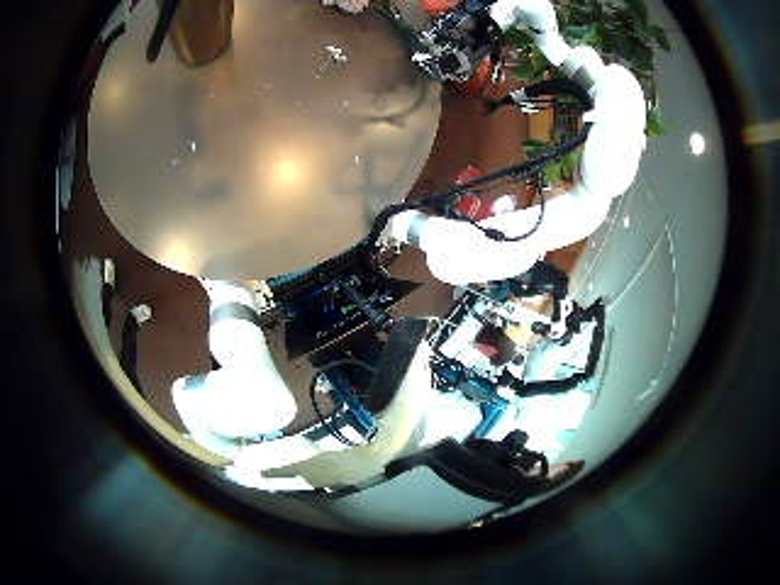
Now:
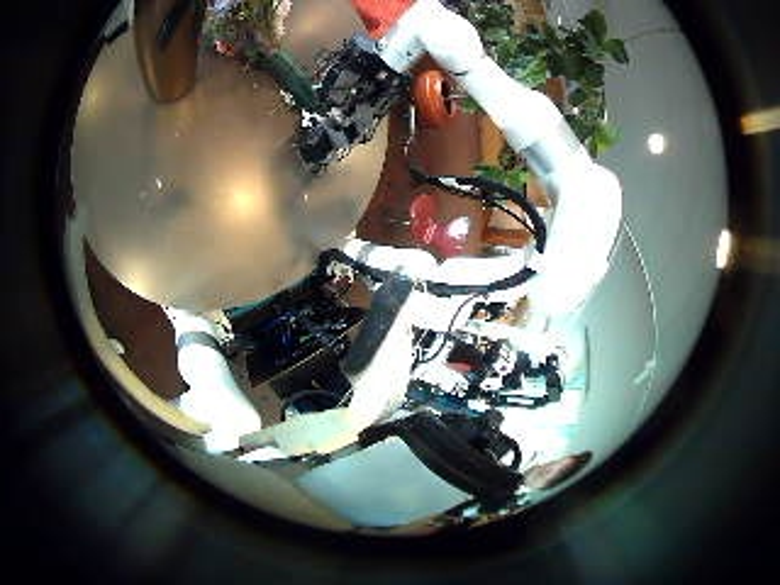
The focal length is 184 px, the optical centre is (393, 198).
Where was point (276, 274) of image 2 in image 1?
[325, 241]
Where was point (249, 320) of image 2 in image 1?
[292, 288]
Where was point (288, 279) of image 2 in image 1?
[337, 247]
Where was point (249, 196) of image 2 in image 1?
[298, 157]
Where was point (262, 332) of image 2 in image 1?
[304, 300]
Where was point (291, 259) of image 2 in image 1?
[341, 226]
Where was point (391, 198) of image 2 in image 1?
[436, 170]
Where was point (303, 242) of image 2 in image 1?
[354, 208]
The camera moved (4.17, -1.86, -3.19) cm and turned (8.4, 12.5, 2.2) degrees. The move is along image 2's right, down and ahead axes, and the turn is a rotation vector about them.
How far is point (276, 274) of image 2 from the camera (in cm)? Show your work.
Same point in image 1: (325, 241)
Lens distortion: too large to triangulate
Estimated depth ≈ 33.9 cm
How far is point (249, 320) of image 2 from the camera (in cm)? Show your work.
Same point in image 1: (292, 288)
Lens distortion: too large to triangulate
Estimated depth ≈ 32.8 cm
